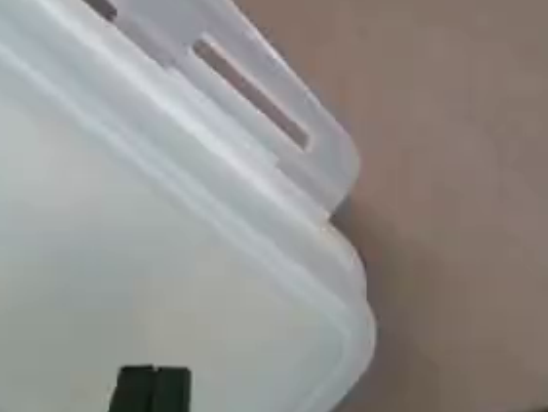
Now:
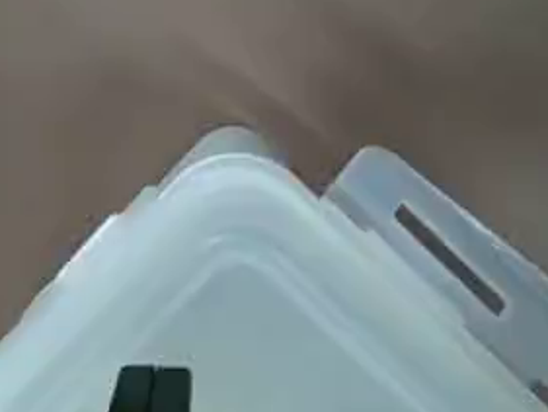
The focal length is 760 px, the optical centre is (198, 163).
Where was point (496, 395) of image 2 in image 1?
out of view
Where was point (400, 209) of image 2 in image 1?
out of view
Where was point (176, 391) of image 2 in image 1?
on the gripper
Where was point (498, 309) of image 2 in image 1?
out of view
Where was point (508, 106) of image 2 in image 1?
out of view
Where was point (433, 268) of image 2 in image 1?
out of view
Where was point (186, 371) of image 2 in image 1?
on the gripper
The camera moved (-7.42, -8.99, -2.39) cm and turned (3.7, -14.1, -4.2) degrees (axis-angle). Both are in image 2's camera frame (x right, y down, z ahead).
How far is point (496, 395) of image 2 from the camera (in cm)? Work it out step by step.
Same point in image 1: out of view, so can't triangulate
Depth by eye ~ 17.8 cm
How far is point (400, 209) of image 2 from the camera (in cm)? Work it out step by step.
Same point in image 1: out of view, so can't triangulate
Depth by eye ~ 18.1 cm
